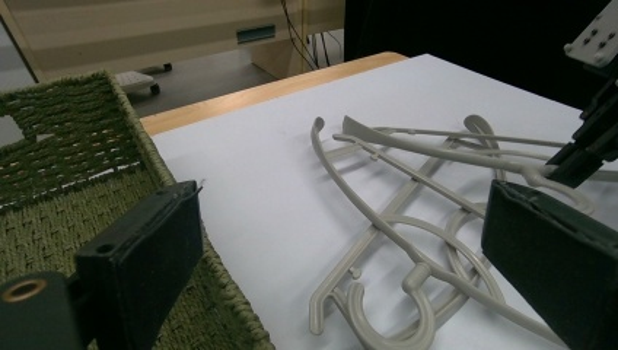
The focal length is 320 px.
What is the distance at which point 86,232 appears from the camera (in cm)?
28.9

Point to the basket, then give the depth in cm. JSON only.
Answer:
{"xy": [59, 191], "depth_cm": 32.6}

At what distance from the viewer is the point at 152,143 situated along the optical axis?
0.710 ft

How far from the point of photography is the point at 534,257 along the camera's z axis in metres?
0.075

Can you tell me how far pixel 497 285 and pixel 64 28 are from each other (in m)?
1.444

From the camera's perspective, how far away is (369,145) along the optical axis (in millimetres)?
377

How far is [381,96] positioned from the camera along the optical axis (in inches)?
21.02

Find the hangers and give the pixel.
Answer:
(408, 219)

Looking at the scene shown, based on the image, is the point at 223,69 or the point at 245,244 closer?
the point at 245,244

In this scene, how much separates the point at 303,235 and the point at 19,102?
27.7cm

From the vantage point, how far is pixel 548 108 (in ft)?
1.692

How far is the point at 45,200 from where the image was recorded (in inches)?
12.55

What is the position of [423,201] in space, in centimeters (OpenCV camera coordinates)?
(12.3, 2.9, 34.3)

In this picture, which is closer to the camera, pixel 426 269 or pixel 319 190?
pixel 426 269

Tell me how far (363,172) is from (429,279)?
0.480 feet

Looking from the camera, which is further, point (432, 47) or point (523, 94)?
point (432, 47)

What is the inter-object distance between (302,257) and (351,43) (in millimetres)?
1456

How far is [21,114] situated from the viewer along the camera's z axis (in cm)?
27.9

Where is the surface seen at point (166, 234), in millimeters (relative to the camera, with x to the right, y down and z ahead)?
(-33, 14, 73)
